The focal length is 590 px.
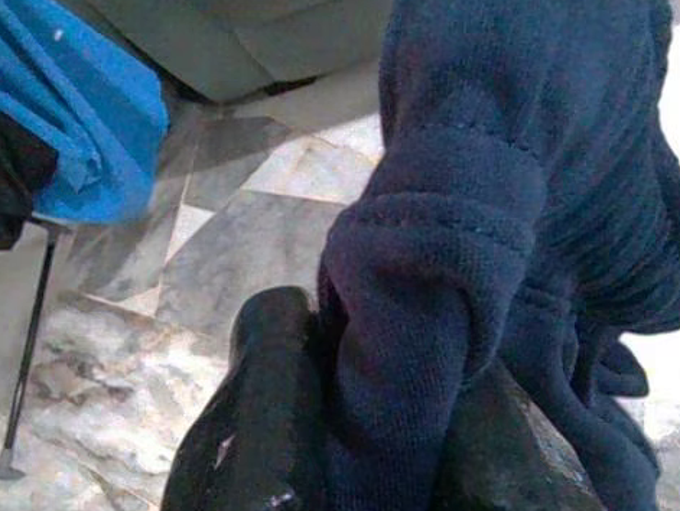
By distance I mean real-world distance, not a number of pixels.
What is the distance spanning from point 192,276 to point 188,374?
193 mm

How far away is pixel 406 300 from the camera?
6.1 centimetres

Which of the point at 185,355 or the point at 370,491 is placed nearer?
the point at 370,491

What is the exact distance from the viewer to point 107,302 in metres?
1.165

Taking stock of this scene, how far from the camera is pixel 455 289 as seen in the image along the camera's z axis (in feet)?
0.201

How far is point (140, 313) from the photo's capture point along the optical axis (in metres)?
1.118

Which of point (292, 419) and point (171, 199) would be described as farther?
point (171, 199)

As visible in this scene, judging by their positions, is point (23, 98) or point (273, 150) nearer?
point (23, 98)

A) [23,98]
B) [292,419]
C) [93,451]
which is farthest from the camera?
[93,451]

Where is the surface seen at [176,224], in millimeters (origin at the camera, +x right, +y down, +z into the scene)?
(-332, -62, 1178)

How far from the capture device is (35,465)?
1069 mm

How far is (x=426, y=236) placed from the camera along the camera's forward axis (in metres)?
0.061

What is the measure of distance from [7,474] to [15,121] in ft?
2.210

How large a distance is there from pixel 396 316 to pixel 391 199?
0.013m

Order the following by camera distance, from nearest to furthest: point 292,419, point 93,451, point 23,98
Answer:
point 292,419 → point 23,98 → point 93,451

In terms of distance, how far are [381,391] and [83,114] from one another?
3.166 ft

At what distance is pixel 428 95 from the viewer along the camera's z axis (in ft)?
0.238

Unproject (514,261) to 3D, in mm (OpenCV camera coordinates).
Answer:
(19, 1, 64)

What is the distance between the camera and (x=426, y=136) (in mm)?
70

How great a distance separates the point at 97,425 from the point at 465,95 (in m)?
1.133

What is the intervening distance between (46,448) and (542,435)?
1219 millimetres

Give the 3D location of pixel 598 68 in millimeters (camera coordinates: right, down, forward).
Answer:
(38, -27, 89)

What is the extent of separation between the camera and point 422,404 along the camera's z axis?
6.1 cm
